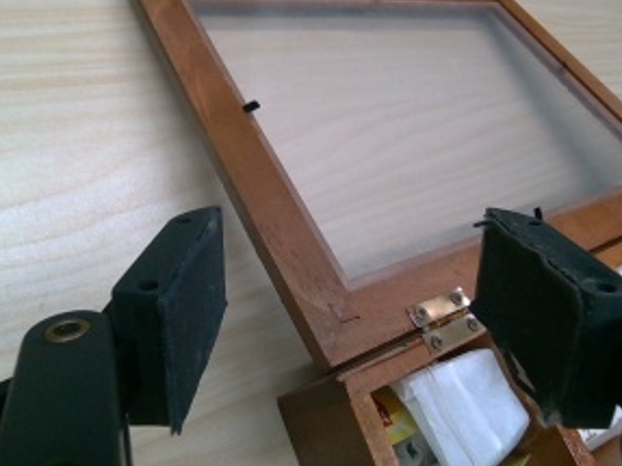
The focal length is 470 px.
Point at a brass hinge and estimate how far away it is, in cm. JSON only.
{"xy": [447, 321], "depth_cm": 14.6}
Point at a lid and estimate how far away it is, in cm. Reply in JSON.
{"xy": [402, 113], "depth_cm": 25.6}
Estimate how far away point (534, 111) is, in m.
0.31
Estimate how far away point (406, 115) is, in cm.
25.6
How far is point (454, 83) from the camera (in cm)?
28.8
